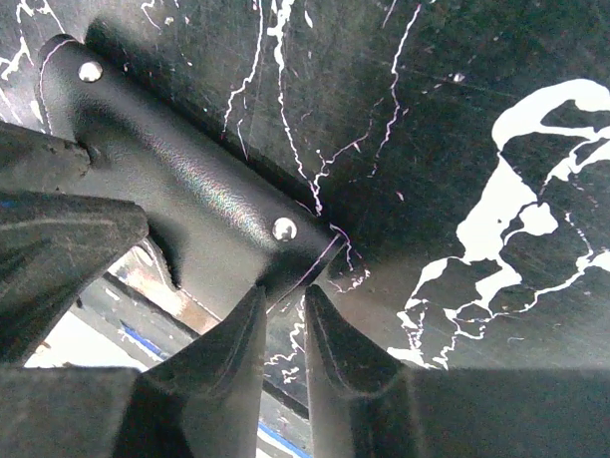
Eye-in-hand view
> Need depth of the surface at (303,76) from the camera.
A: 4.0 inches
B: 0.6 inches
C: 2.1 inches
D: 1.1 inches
A: 4.0 inches
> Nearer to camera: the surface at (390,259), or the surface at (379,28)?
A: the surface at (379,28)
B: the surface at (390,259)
A: the surface at (379,28)
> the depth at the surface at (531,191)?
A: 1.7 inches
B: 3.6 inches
B: 3.6 inches
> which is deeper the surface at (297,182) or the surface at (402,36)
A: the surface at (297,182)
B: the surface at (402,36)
A: the surface at (297,182)
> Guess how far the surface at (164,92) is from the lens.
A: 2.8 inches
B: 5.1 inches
B: 5.1 inches
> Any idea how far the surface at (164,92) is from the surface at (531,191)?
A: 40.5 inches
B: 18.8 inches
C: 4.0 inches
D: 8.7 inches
C: 4.0 inches
